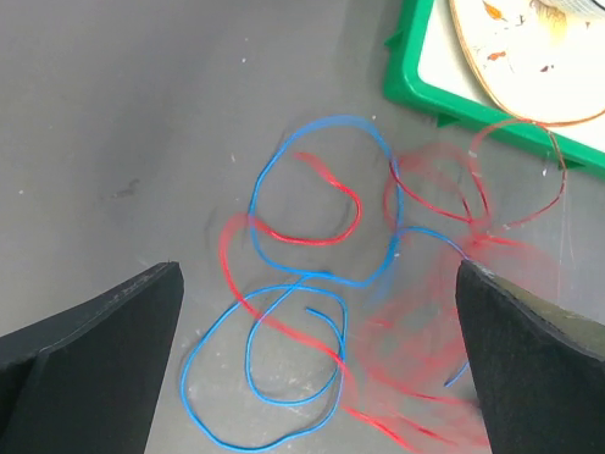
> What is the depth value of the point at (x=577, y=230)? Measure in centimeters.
The depth is 42.1 cm.
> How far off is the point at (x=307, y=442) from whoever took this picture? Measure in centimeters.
Roughly 35.0 cm from the viewpoint.
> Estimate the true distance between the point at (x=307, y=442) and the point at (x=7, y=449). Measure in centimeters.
Close to 30.9 cm.
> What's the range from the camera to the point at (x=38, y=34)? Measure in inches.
11.4 in.
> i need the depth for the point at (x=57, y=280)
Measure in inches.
Roughly 11.7 in from the viewpoint.
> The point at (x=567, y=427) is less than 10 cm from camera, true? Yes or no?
Yes.
